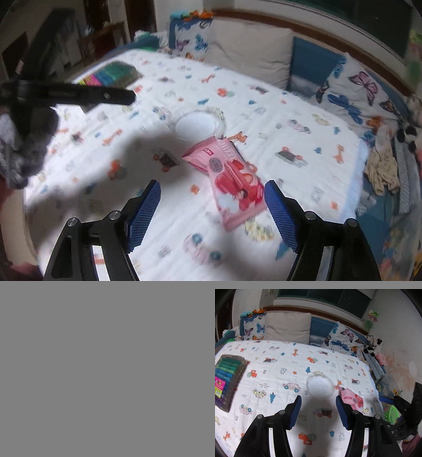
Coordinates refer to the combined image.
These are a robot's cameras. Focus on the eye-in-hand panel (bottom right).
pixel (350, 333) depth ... 912 mm
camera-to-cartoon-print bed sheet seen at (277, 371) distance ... 248 mm
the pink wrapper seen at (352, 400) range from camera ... 211 mm
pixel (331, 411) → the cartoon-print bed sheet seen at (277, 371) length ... 217 mm
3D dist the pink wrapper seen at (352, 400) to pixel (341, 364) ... 216 mm
